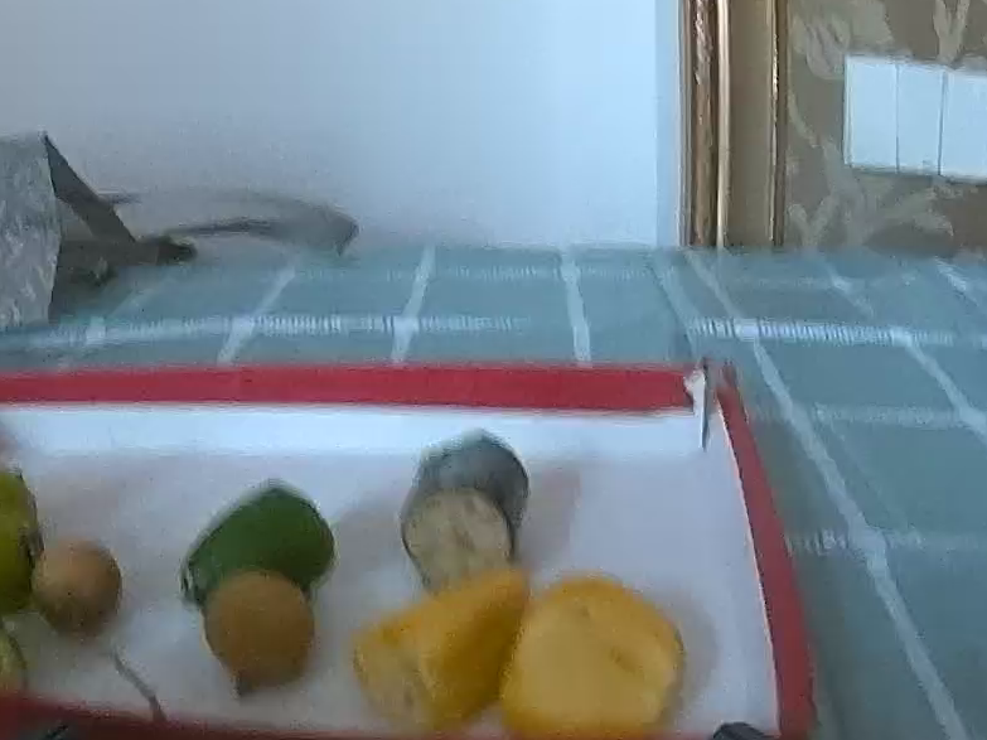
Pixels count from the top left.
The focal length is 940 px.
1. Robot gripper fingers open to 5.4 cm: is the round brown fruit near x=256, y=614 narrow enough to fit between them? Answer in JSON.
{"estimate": true}
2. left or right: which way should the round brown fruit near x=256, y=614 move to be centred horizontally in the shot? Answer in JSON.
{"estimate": "right"}
